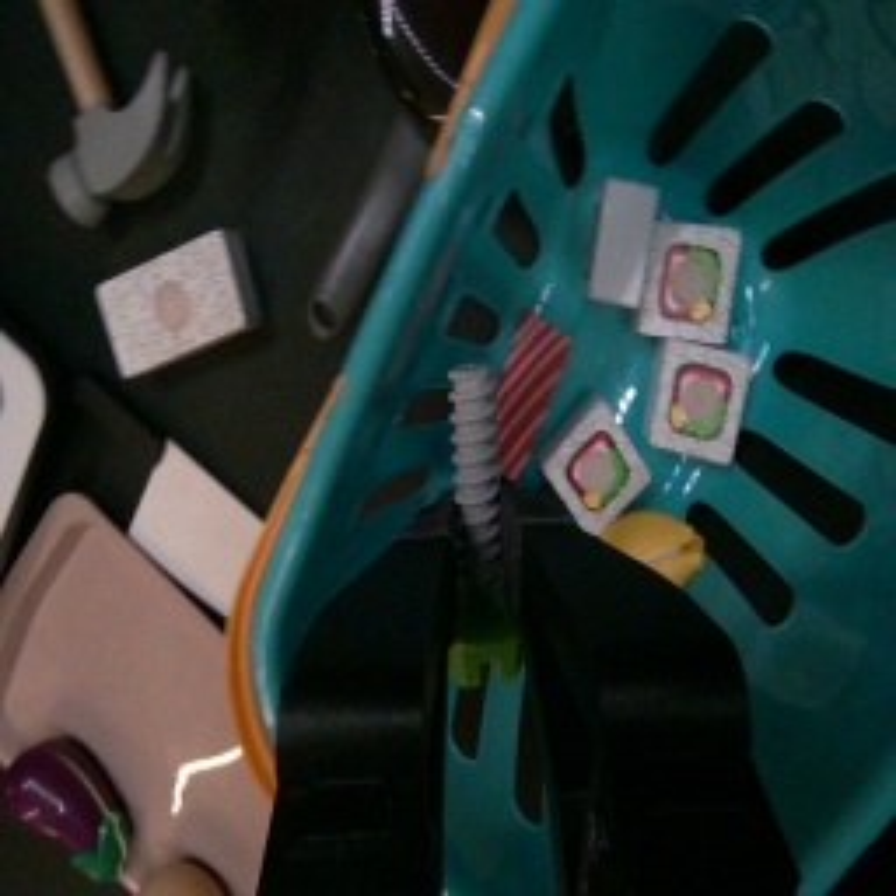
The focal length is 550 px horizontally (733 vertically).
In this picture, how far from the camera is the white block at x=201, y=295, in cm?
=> Close to 25.7 centimetres.
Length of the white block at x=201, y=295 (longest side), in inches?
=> Probably 2.8 inches.
